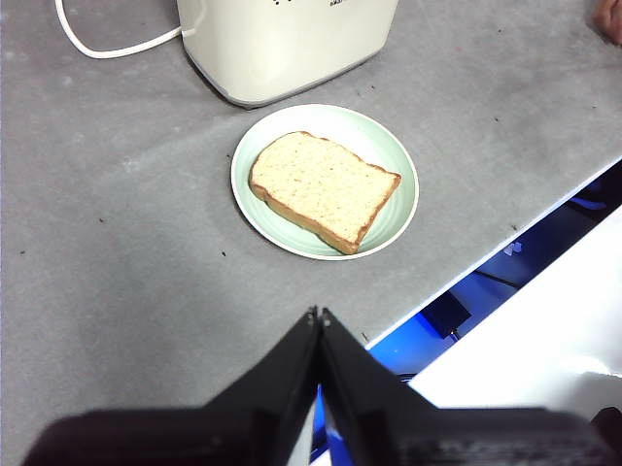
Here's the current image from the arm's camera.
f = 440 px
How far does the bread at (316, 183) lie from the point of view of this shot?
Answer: 465 mm.
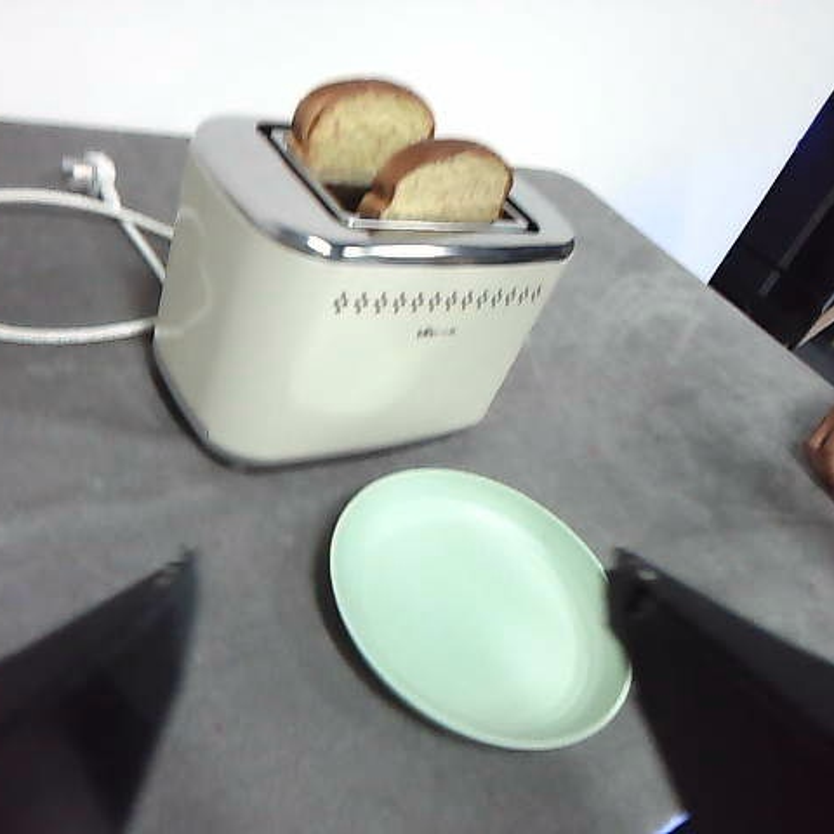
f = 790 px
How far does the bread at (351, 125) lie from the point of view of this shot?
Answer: 485 mm.
